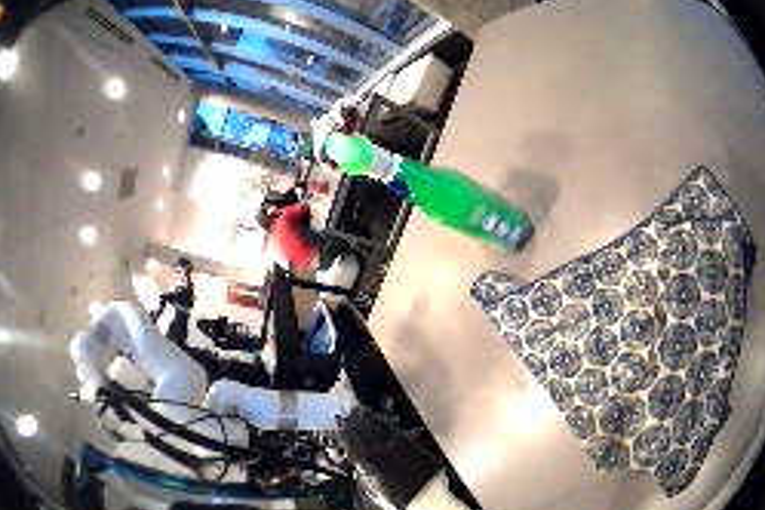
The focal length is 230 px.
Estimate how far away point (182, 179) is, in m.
4.719
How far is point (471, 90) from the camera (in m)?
0.461
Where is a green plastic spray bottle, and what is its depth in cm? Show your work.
Location: (447, 195)
Edges: (418, 208), (437, 169)
Size in the image = sqrt((437 - 418)**2 + (208 - 169)**2) = 43 px
Real size ~ 4.7 cm
Distance = focal length * real size / size in the image = 230 * 4.7 / 43 = 25.1 cm
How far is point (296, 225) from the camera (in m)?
1.935
